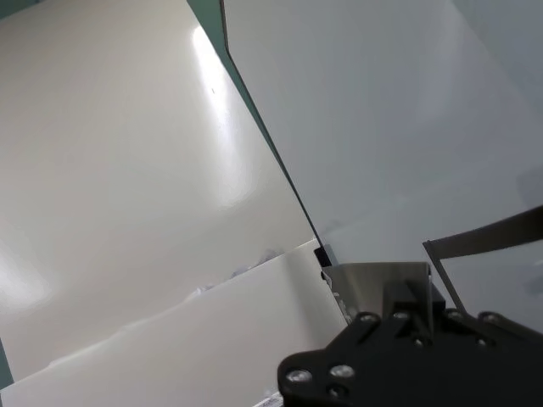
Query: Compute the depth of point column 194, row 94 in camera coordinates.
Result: 1.56 m
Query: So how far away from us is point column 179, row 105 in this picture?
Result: 1.55 m
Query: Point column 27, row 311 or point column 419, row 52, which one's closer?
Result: point column 419, row 52
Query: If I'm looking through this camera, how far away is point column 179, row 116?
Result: 1.54 m
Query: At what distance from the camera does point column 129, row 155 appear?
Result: 1.50 m
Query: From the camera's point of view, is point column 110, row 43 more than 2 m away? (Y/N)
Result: N
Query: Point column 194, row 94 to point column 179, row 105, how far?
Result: 0.06 m
